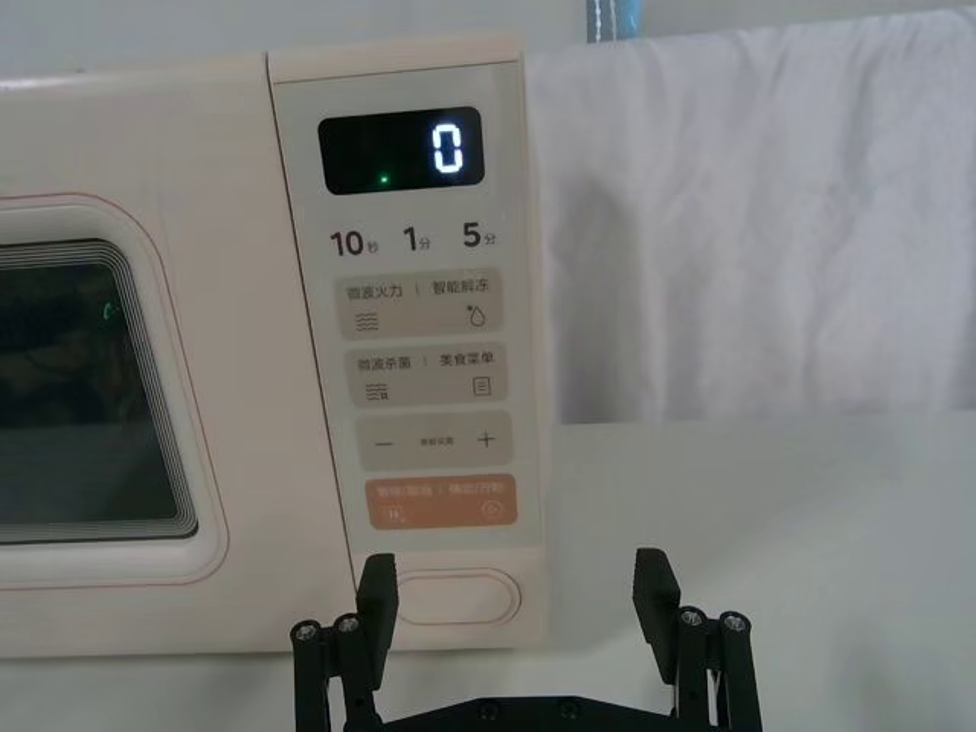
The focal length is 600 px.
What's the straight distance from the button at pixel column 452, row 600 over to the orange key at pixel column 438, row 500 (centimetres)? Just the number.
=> 4.8
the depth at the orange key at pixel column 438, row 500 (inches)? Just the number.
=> 9.3
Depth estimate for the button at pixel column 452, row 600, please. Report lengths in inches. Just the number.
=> 9.9
